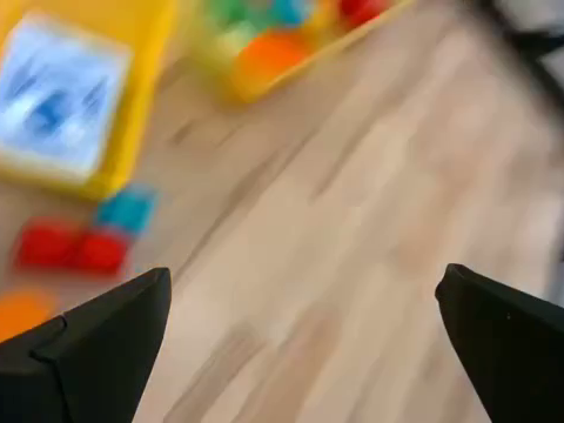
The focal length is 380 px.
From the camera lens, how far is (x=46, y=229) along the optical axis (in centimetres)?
21.4

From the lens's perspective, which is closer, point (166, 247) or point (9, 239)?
point (9, 239)

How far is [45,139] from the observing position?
222 mm

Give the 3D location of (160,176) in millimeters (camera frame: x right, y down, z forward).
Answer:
(-94, -27, 291)

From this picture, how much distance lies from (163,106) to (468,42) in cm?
45.8

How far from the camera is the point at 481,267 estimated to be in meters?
0.442

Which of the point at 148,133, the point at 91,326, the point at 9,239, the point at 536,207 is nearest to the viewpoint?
the point at 91,326

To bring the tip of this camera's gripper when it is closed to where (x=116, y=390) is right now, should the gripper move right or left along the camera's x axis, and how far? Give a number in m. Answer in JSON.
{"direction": "left", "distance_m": 0.040}

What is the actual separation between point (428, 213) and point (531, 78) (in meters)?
0.351

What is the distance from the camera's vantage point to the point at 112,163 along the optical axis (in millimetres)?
239

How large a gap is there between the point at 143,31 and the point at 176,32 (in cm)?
5.3

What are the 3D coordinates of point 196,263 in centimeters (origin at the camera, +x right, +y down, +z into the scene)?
(-6.5, 4.0, 28.8)

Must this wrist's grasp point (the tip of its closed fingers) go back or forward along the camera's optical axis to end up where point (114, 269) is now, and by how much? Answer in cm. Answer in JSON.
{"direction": "forward", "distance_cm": 12.0}

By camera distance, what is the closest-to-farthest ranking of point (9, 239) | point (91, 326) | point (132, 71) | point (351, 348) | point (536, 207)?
1. point (91, 326)
2. point (9, 239)
3. point (132, 71)
4. point (351, 348)
5. point (536, 207)

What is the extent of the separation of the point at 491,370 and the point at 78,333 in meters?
0.086

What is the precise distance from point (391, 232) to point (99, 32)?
314 millimetres

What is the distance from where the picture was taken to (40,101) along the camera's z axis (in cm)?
22.5

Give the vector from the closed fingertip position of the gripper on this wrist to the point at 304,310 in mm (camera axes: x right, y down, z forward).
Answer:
(12, 64, 212)

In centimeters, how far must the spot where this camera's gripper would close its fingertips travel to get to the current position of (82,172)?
18.0

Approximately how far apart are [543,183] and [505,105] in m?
0.125

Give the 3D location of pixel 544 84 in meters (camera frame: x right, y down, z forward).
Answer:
(0.408, -0.198, 0.602)

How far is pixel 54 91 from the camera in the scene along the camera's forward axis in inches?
9.09

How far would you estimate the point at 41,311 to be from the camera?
0.208 meters

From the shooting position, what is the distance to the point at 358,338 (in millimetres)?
340

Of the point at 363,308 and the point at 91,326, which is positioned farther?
the point at 363,308

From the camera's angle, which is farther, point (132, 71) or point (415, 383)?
point (415, 383)

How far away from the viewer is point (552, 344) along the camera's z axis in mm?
69
